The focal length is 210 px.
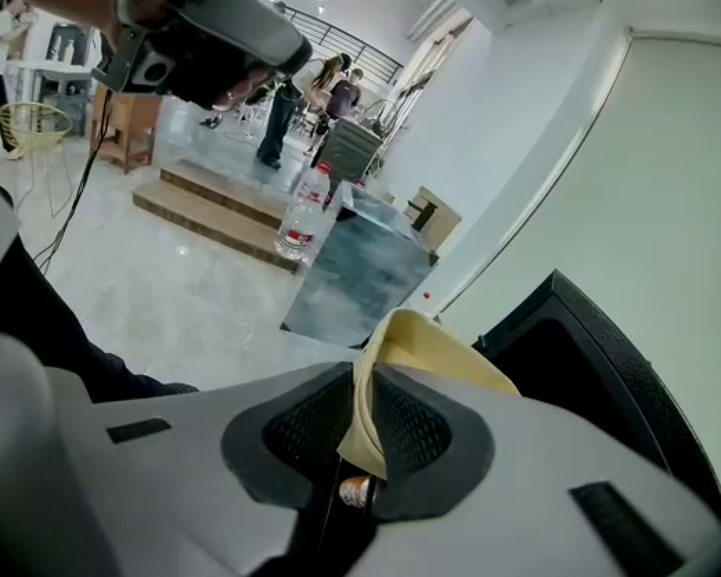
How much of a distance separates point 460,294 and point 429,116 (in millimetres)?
1735

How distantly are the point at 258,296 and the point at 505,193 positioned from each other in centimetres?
143.7

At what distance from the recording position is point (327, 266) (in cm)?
91.1

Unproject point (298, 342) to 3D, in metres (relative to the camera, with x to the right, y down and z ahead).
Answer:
(-0.360, 0.318, 1.186)

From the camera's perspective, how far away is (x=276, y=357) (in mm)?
1055

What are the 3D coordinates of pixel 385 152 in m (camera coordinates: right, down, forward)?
(0.326, -1.753, 2.365)

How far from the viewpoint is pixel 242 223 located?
145.3 cm

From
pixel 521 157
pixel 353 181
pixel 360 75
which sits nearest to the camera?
pixel 521 157

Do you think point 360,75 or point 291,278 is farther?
point 360,75

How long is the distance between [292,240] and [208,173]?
112.6cm

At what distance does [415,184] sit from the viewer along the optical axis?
141.6 centimetres

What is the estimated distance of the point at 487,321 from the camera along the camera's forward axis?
0.89m

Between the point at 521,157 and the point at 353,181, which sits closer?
the point at 521,157

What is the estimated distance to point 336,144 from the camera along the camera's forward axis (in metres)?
1.64

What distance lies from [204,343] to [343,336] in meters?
0.76

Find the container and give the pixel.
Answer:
(442, 354)

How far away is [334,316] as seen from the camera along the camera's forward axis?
1.13 m

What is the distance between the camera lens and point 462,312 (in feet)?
3.40
